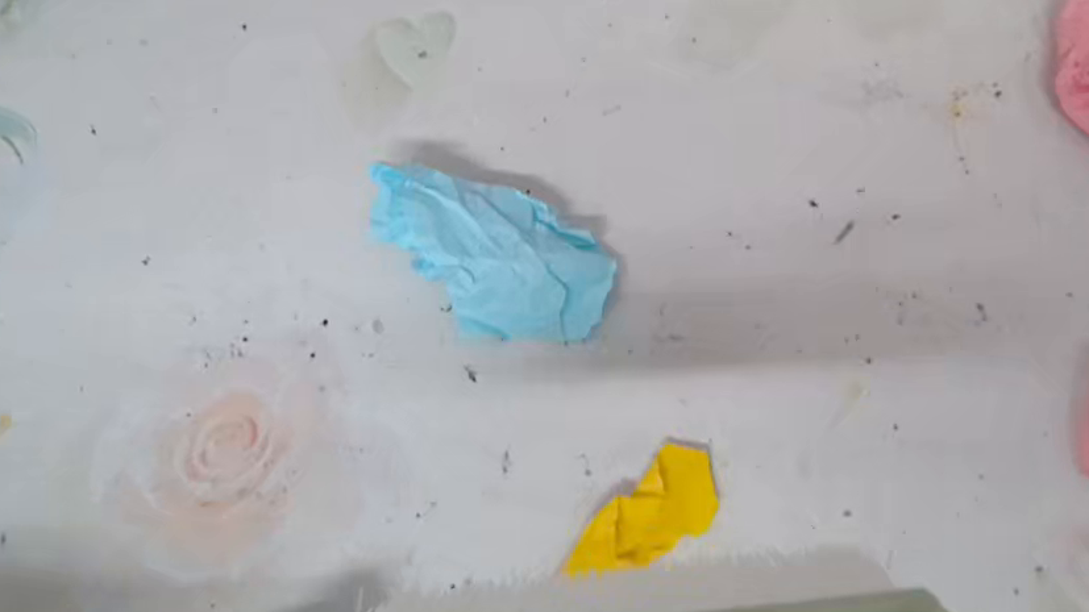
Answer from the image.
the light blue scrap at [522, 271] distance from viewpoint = 0.294 meters.
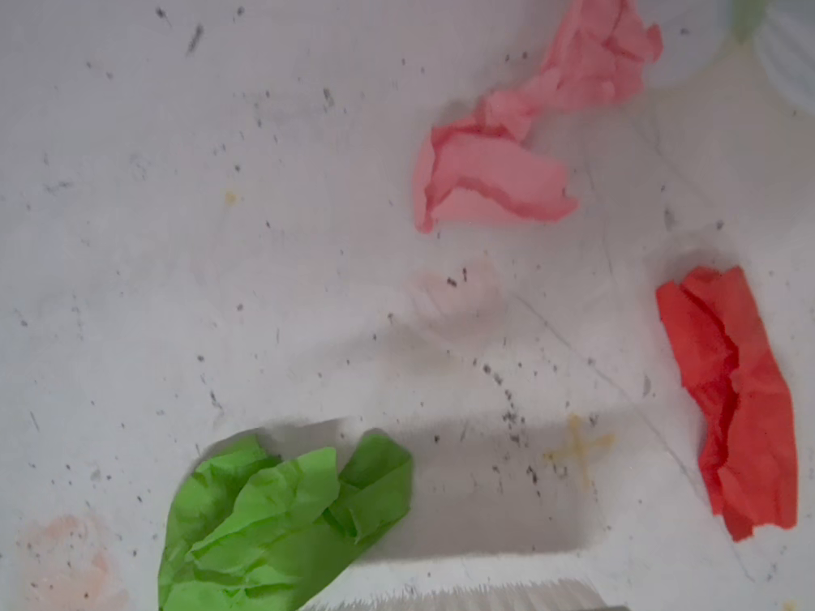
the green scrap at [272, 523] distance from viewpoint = 0.194 meters.
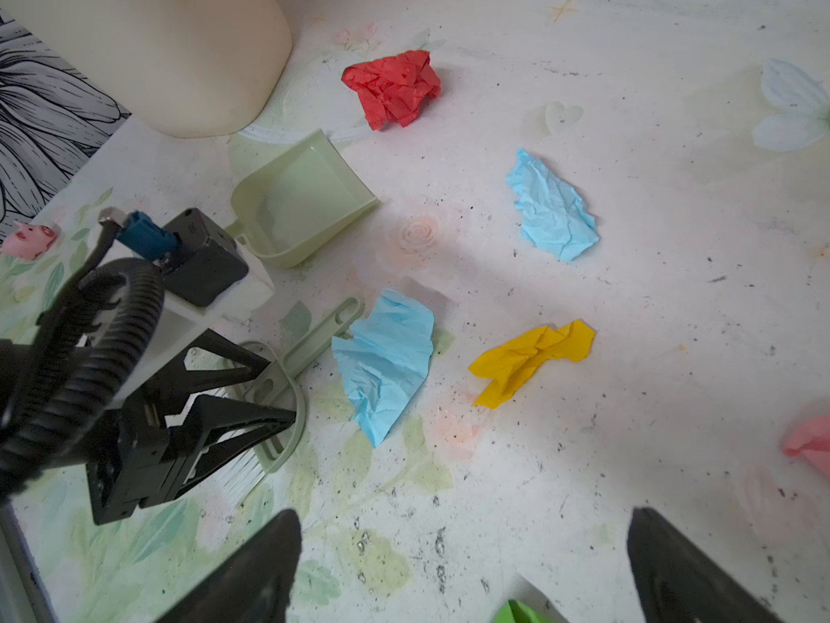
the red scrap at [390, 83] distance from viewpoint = 0.320 meters.
